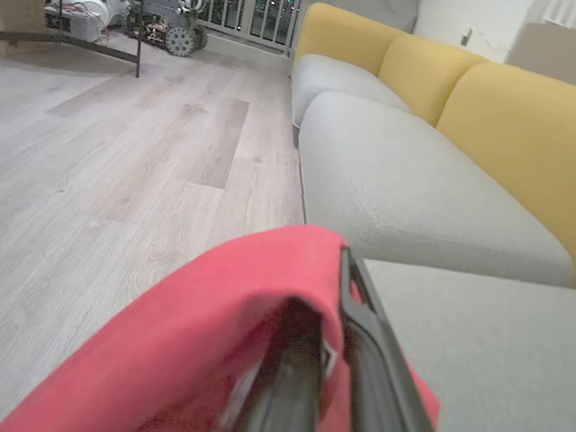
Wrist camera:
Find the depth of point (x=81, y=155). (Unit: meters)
1.324 m.
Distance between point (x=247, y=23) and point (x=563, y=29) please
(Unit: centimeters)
300.8 cm.
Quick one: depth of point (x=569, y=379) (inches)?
16.1 in.
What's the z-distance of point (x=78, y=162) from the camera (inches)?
50.6 in.
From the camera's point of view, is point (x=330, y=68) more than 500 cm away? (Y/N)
N.
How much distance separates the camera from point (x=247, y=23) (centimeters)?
364.8 cm.
